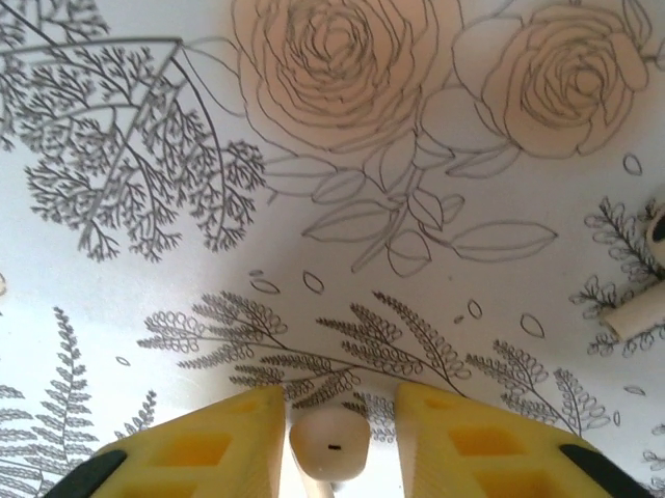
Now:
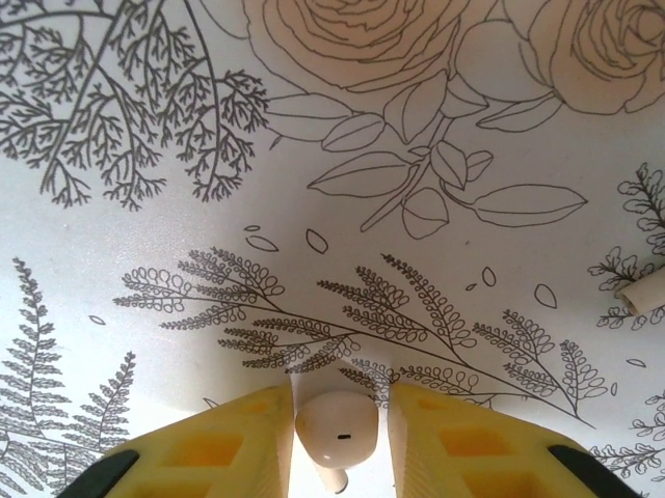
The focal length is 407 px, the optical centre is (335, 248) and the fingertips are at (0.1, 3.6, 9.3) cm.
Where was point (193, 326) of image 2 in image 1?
[207, 364]
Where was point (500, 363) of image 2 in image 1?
[497, 394]
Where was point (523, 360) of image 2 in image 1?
[519, 390]
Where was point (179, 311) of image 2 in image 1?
[194, 351]
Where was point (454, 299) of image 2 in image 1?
[444, 331]
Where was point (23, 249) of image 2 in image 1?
[62, 299]
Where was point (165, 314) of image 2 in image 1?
[182, 354]
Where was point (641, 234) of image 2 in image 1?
[615, 263]
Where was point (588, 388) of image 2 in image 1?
[590, 418]
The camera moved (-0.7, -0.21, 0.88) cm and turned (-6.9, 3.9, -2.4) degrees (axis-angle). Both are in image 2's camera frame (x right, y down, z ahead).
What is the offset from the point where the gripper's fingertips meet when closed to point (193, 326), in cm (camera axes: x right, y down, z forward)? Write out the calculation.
Same point in image 1: (207, 364)
Lens distortion: small
Without the rotation = (207, 364) rotated by (6.9, -3.9, 2.4) degrees = (176, 309)
Shift in x = 176 - 193 = -17 px
Pixels from centre = 176 - 335 = -159 px
Depth = (focal length * move right - pixels from centre * move ahead) / shift = (407 * (-0.7) - (-159) * 0.88) / (-17) = (-284.9 - (-139.92)) / (-17) = -144.98 / (-17) = 8.5 cm
Right of the camera = (x - centre x) * depth / focal length = (193 - 335) * 8.5 / 407 = -3.0 cm
Down from the camera = (y - centre y) * depth / focal length = (326 - 248) * 8.5 / 407 = 1.6 cm
Offset = (right, down, depth) - fingertips = (-3.0, 1.6, 8.5) - (0.1, 3.6, 9.3) = (-3.1, -2.0, -0.8) cm
Between the fingers? no
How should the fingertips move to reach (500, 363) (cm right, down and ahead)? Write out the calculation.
Same point in image 1: (497, 394)
Lens distortion: small
Without the rotation = (497, 394) rotated by (6.9, -3.9, 2.4) degrees = (456, 344)
Shift in x = 456 - 500 = -44 px
Pixels from centre = 456 - 335 = 121 px
Depth = (focal length * move right - pixels from centre * move ahead) / shift = (407 * (-0.7) - 121 * 0.88) / (-44) = (-284.9 - 106.48) / (-44) = -391.38 / (-44) = 8.9 cm
Right of the camera = (x - centre x) * depth / focal length = (500 - 335) * 8.9 / 407 = 3.6 cm
Down from the camera = (y - centre y) * depth / focal length = (363 - 248) * 8.9 / 407 = 2.5 cm
Offset = (right, down, depth) - fingertips = (3.6, 2.5, 8.9) - (0.1, 3.6, 9.3) = (3.5, -1.1, -0.4) cm
Between the fingers? maybe
